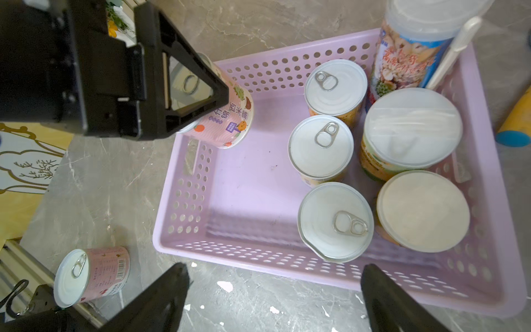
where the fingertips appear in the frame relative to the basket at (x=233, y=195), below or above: below
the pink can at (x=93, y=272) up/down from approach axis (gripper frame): down by 6.7 inches
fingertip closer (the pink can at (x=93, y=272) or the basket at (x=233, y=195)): basket
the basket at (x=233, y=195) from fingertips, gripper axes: left by 2.5 inches, down by 3.5 inches, forward by 7.6 inches
